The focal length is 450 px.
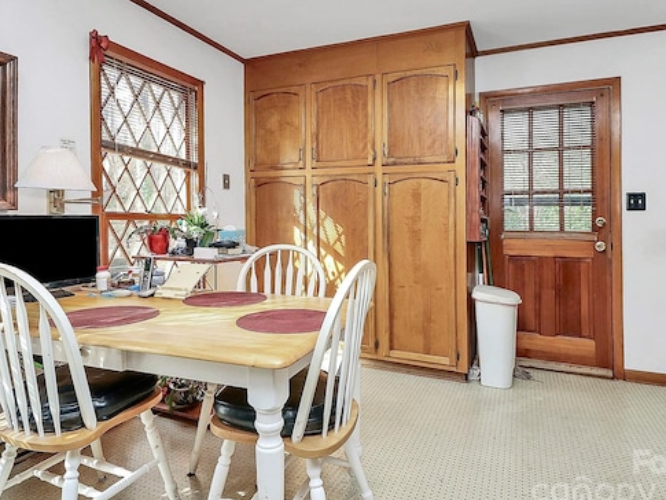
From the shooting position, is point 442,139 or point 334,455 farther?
point 442,139

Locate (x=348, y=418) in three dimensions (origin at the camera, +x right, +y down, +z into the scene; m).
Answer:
(0.05, 0.55, 1.47)

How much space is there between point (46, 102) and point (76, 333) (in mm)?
1373

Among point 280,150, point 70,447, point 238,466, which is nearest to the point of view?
point 70,447

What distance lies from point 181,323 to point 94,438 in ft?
1.39

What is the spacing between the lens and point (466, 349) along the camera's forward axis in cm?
305

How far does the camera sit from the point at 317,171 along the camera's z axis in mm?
3434

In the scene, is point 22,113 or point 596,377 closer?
point 22,113

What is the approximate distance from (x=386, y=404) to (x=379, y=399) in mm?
90

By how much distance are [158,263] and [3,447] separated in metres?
1.04

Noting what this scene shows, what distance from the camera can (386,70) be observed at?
3170mm

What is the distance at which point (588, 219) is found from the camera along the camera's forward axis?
3.24 metres

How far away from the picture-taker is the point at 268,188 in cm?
364

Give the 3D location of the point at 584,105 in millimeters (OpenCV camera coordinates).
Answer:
(1823, -1053, 3207)

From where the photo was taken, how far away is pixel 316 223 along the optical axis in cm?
348

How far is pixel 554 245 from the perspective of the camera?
10.9 feet

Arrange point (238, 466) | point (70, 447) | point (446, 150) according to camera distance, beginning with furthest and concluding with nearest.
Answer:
point (446, 150)
point (238, 466)
point (70, 447)

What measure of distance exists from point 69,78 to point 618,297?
12.1 ft

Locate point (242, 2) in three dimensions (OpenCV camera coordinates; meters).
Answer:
(-0.55, -1.49, 2.65)

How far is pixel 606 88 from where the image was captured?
10.3 ft

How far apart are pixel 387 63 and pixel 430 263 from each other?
145 centimetres

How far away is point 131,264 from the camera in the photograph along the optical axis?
2.68 m

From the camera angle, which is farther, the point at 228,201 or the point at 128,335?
the point at 228,201
